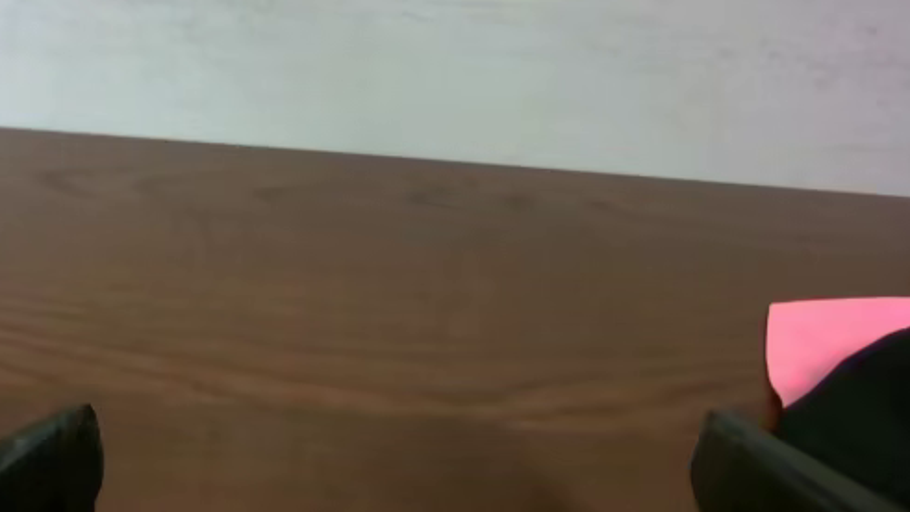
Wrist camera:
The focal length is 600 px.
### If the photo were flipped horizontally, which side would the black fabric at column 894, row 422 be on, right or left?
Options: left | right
left

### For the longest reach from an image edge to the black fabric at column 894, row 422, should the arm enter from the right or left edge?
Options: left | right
left

